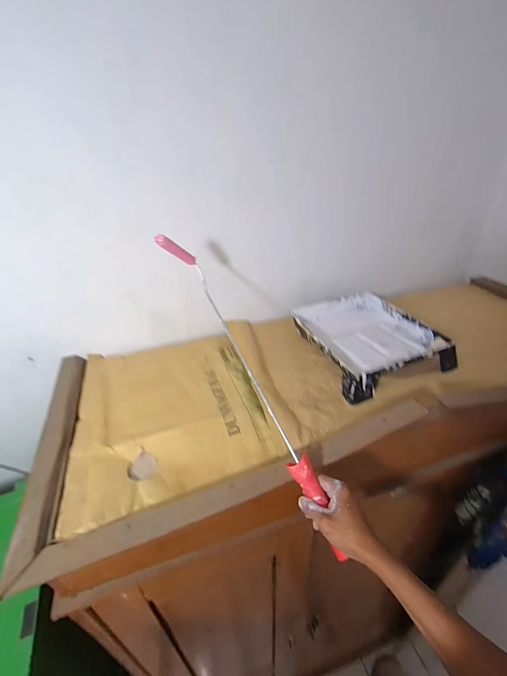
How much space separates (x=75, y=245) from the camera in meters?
0.797

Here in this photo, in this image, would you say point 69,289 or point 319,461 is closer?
point 319,461

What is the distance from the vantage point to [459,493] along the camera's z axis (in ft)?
2.673

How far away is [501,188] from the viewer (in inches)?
41.72

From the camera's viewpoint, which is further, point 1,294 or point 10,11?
point 1,294

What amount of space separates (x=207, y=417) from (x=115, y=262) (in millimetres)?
475

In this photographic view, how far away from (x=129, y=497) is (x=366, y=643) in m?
1.961

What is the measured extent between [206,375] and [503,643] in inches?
78.45

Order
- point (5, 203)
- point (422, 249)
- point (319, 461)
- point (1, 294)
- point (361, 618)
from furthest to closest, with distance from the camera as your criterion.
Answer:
1. point (361, 618)
2. point (422, 249)
3. point (1, 294)
4. point (5, 203)
5. point (319, 461)

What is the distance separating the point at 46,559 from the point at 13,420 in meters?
0.586

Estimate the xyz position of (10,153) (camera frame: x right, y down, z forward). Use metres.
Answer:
(-0.504, -0.383, 0.659)

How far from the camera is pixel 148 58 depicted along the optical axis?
2.047 ft

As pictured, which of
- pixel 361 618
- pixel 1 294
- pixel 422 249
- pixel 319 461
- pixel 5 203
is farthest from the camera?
pixel 361 618

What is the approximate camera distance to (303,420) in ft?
2.243

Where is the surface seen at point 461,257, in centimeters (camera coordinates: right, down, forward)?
(86.2, -33.6, 128.6)

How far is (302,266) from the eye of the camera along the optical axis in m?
1.021

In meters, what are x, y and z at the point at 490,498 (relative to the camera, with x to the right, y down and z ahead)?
(0.587, 0.396, 0.779)

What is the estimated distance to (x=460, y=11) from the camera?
3.109 feet

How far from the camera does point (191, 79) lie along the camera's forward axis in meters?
0.666

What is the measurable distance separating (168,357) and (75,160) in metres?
0.518

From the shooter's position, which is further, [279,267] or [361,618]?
[361,618]

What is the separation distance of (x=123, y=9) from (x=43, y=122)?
0.856 feet

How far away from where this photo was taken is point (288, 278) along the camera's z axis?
3.368 ft
